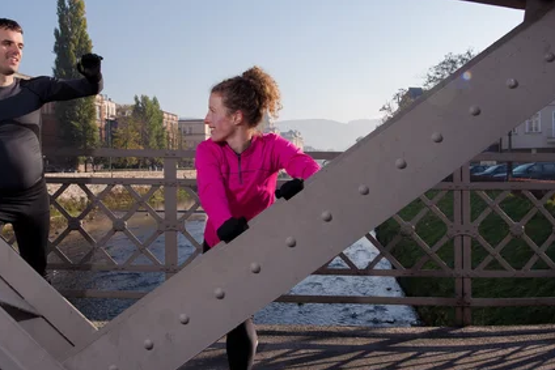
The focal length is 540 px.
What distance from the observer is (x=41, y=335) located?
1.94m

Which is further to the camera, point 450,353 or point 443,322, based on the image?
point 443,322

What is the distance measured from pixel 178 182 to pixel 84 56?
1.79m

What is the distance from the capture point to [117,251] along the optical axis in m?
21.0

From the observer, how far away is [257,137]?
247cm

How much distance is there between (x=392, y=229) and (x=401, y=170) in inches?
874

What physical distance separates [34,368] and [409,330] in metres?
3.28

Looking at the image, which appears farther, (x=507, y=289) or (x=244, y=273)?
(x=507, y=289)

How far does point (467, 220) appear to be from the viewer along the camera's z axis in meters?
4.52

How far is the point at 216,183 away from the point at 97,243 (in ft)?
9.43

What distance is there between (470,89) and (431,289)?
12597mm

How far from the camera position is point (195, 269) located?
1430mm

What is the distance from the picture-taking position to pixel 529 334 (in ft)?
13.9

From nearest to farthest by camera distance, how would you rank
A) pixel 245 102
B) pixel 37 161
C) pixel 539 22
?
pixel 539 22
pixel 245 102
pixel 37 161

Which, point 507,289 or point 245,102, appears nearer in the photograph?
point 245,102

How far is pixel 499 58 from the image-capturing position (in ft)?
4.40

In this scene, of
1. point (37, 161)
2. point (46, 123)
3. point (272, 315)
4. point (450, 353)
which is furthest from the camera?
point (46, 123)

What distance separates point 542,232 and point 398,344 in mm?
11649

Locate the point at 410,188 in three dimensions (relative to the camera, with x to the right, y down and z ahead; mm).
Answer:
(335, 9, 1374)

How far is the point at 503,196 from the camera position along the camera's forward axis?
479 cm

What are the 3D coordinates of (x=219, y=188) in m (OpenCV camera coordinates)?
(-0.24, 0.02, 2.16)

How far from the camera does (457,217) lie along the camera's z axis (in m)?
4.53

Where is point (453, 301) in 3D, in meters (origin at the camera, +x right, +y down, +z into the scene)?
(1.41, 0.93, 4.40)
